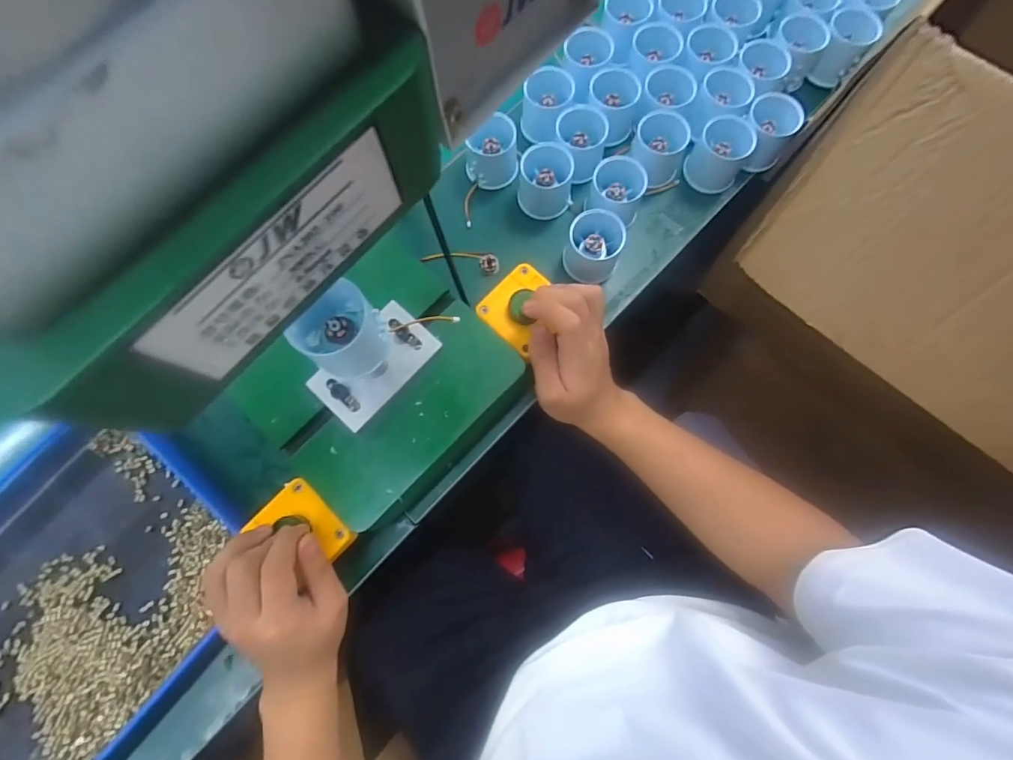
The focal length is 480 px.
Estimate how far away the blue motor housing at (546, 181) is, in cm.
48.4
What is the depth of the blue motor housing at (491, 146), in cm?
48.9
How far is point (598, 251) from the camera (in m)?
0.44
